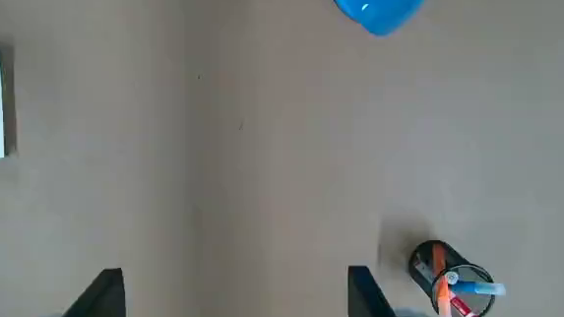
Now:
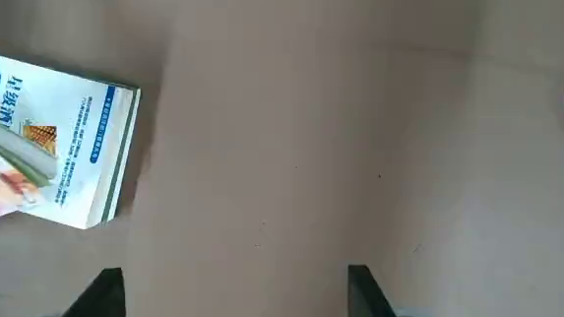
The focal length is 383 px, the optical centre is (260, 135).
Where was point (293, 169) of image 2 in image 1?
[132, 87]
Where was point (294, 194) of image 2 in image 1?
[137, 106]
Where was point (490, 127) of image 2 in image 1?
[275, 19]
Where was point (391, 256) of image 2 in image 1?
[221, 137]
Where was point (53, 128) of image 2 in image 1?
out of view
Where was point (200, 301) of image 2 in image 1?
[88, 204]
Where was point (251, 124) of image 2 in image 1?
[91, 59]
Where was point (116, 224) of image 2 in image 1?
[8, 162]
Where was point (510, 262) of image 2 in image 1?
[312, 121]
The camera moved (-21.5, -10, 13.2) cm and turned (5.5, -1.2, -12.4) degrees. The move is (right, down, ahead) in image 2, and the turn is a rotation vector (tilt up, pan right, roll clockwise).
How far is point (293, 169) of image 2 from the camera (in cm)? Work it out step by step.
Match in image 1: (132, 87)
Lens distortion: small
Without the rotation = (132, 87) rotated by (-5.5, 1.2, 12.4) degrees = (151, 99)
Shift in x = 151 - 293 = -142 px
Pixels from centre = 151 - 260 = -109 px
Depth = (focal length * move right - pixels from centre * move ahead) / shift = (383 * (-21.5) - (-109) * 13.2) / (-142) = (-8234.5 - (-1438.8)) / (-142) = -6795.7 / (-142) = 47.9 cm
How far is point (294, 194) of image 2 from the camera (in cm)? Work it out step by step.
Match in image 1: (137, 106)
Lens distortion: small
Without the rotation = (137, 106) rotated by (-5.5, 1.2, 12.4) degrees = (151, 118)
Shift in x = 151 - 294 = -143 px
Pixels from centre = 151 - 260 = -109 px
Depth = (focal length * move right - pixels from centre * move ahead) / shift = (383 * (-21.5) - (-109) * 13.2) / (-143) = (-8234.5 - (-1438.8)) / (-143) = -6795.7 / (-143) = 47.5 cm
